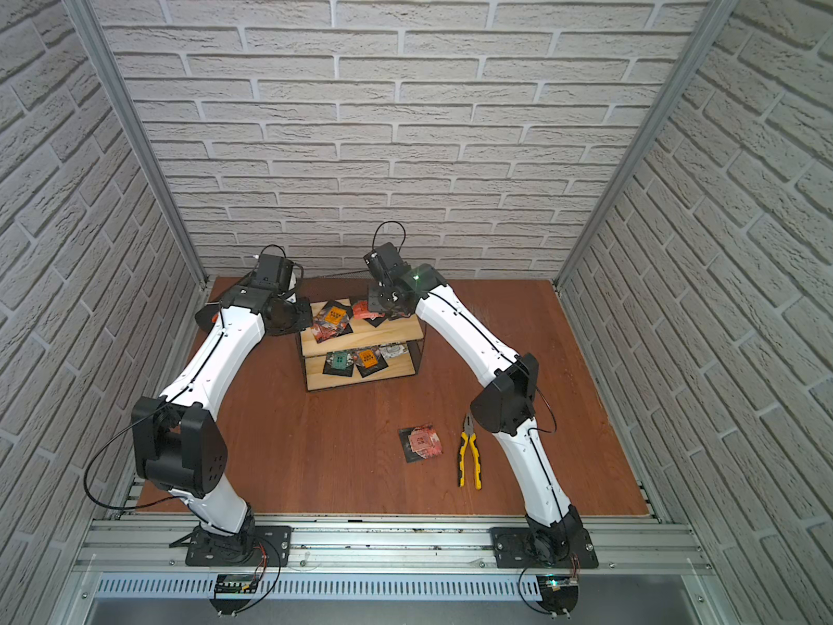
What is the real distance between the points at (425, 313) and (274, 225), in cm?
64.1
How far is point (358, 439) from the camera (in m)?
0.899
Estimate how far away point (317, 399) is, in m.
0.964
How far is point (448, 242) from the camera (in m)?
1.160
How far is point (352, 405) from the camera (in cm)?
96.0
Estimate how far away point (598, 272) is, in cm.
107.9
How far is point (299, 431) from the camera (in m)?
0.916
